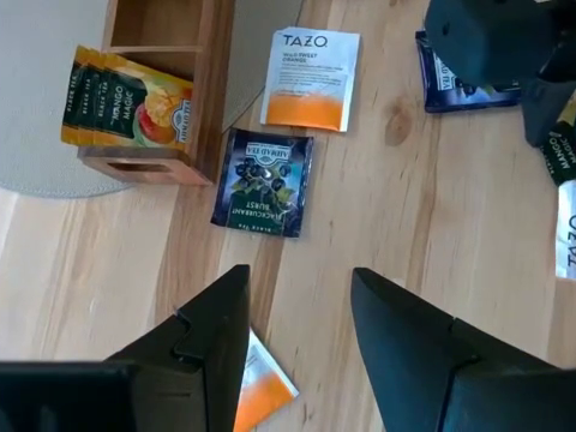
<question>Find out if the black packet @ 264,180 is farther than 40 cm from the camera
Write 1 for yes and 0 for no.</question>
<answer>0</answer>
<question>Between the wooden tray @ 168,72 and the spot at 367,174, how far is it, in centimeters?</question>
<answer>16.0 cm</answer>
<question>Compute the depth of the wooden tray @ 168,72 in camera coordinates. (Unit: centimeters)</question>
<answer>27.2 cm</answer>
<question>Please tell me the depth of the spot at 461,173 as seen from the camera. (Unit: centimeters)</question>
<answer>28.1 cm</answer>
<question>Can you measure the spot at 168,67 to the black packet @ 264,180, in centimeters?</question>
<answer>10.4 cm</answer>
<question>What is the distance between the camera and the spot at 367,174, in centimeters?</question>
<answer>28.8 cm</answer>
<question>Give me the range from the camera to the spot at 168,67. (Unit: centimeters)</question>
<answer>27.0 cm</answer>
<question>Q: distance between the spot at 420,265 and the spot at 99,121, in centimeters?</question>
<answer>23.5 cm</answer>
